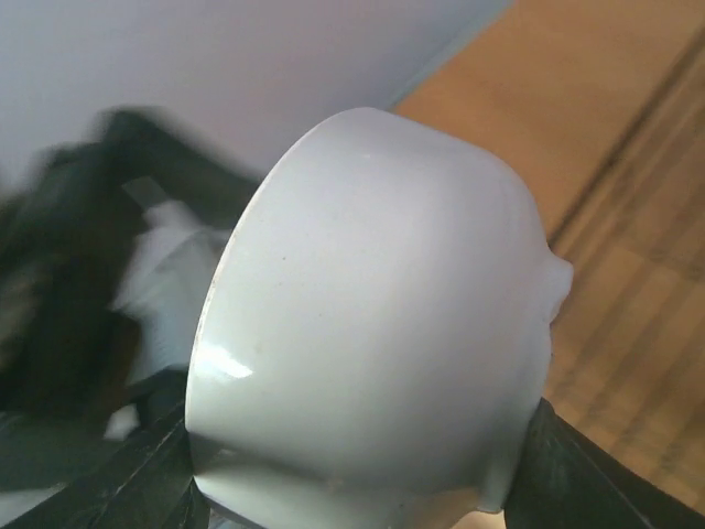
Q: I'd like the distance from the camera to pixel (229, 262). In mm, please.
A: 74 millimetres
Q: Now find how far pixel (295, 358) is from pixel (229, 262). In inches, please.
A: 0.8 inches
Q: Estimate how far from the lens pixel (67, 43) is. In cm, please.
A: 40.8 centimetres
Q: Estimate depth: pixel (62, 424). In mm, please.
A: 145 millimetres
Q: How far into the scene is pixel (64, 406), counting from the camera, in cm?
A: 15.8 centimetres
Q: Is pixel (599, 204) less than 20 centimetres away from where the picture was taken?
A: no
